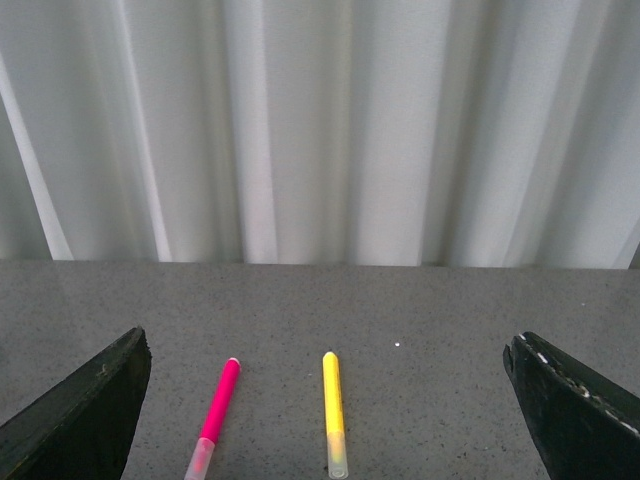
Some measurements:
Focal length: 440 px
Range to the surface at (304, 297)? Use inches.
I'd say 22.1 in.

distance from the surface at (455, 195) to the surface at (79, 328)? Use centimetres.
About 51.7 cm, straight-line.

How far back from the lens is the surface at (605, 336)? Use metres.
The depth is 0.506 m.

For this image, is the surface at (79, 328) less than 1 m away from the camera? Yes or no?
yes

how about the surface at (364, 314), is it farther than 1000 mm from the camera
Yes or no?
no

